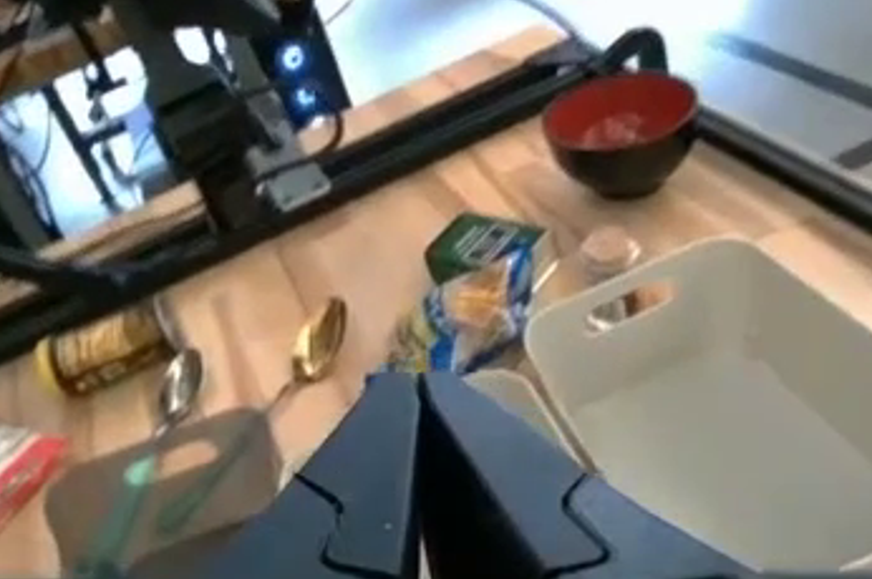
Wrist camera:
How far must I translate sideways so my jaws align with the ramen packet at (459, 328) in mm?
=> Looks like 53 mm right.
Forward gap along the gripper's axis between gripper tips and the ramen packet at (459, 328) in mm?
=> It's 352 mm.
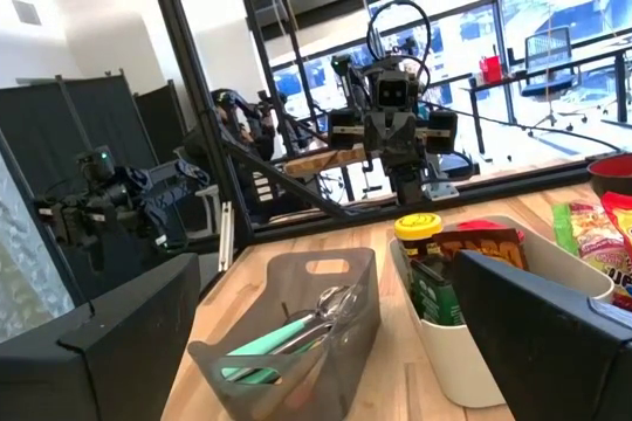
How far must I translate sideways so my jaws align with the white bin at (471, 391) in mm?
=> Looks like 123 mm right.
Forward gap along the gripper's axis between gripper tips and the white bin at (471, 391) in mm?
=> It's 130 mm.
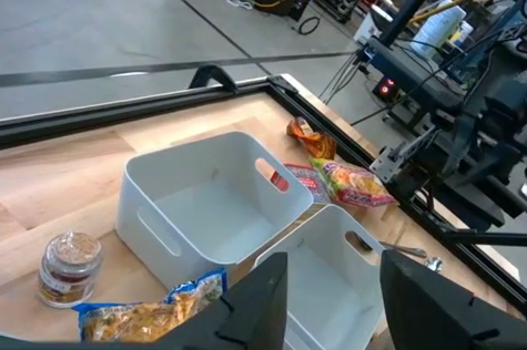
How far must I translate sideways so my jaws align with the packet at (111, 321) in mm?
=> Looks like 141 mm left.
Forward gap along the gripper's axis between gripper tips and the jar at (71, 261) in mm?
=> It's 135 mm.
